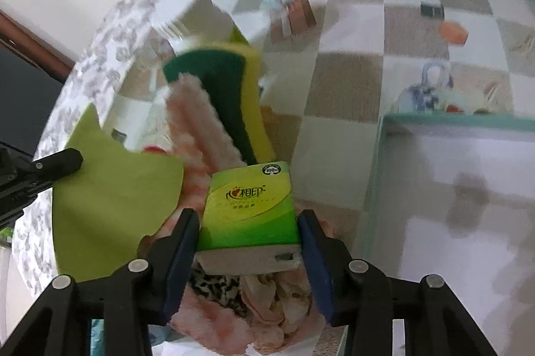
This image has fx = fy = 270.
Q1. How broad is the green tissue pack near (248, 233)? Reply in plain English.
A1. The true width of the green tissue pack near (248, 233) is 4 cm.

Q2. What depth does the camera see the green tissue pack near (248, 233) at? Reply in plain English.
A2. From where the picture was taken, the green tissue pack near (248, 233) is about 11 cm away.

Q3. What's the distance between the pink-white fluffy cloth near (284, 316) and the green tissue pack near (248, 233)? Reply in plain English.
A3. As the crow flies, the pink-white fluffy cloth near (284, 316) to the green tissue pack near (248, 233) is 8 cm.

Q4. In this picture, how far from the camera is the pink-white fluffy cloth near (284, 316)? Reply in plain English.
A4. The camera sees the pink-white fluffy cloth near (284, 316) at a depth of 14 cm.

